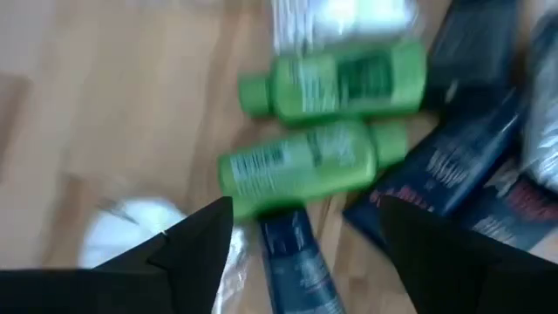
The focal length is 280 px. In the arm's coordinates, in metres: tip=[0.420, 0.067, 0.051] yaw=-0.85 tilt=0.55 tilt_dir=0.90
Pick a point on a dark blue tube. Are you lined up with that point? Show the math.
Dark blue tube: at (296, 261)
Going straight down, the gripper lands at: (313, 206)
Gap right in the image ≈ -0.009 m
Gap up in the image ≈ -0.027 m
Image right, in the arm's axes = (cos(yaw), sin(yaw)) = (cos(-0.85), sin(-0.85)) = (0.660, -0.751)
Image up, in the arm's axes = (-sin(yaw), cos(yaw)) = (0.751, 0.660)
Move = gap right × image right + gap up × image up = -0.009 × (0.660, -0.751) + (-0.027) × (0.751, 0.660) = (-0.026, -0.011) m
Goal = tip + move = (0.420, 0.067) + (-0.026, -0.011) = (0.394, 0.056) m
Distance to move = √((-0.026)² + (-0.011)²) = 0.028 m
Lined up (within 0.02 m)? 0.028 ≥ 0.02, so no
